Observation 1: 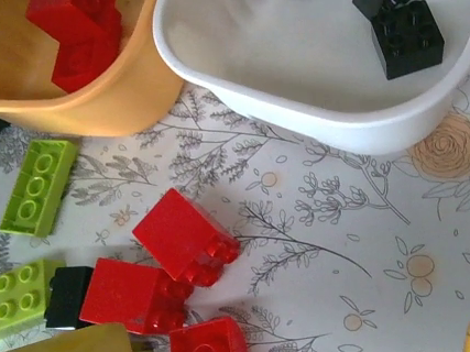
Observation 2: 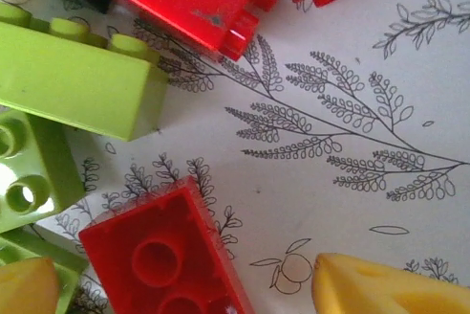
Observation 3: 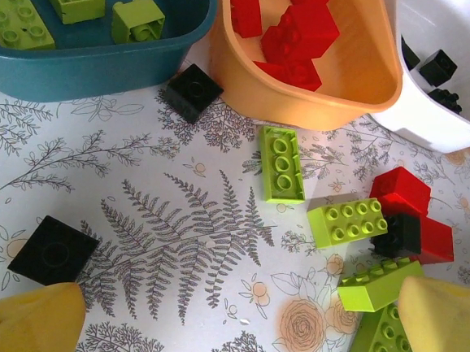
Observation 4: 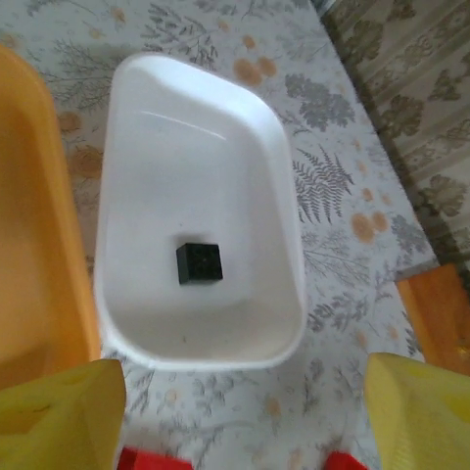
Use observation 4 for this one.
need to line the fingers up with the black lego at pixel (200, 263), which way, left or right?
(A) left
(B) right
A
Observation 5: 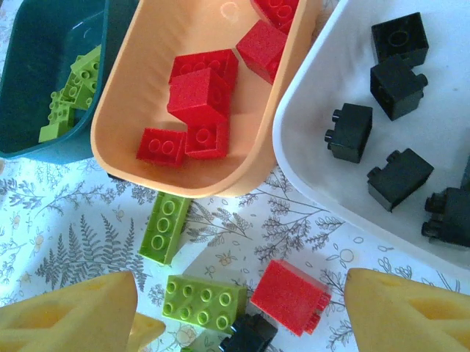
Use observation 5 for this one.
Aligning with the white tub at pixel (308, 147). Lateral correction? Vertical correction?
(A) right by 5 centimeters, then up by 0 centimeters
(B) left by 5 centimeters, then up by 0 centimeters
A
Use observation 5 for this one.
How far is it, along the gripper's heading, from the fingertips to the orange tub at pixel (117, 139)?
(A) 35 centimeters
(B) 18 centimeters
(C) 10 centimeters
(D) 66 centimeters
B
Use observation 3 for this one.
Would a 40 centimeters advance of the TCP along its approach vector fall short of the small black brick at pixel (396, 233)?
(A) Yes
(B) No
B
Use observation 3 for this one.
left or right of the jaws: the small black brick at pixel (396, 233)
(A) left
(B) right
B
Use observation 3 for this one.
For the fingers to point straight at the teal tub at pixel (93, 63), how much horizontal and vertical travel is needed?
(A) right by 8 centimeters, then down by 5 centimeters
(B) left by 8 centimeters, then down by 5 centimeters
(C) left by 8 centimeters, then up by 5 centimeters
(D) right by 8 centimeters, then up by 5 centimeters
C
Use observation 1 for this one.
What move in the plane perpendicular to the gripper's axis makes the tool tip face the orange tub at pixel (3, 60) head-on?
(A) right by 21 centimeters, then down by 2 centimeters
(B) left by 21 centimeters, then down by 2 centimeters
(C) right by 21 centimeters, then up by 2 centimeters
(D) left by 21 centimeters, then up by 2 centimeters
D
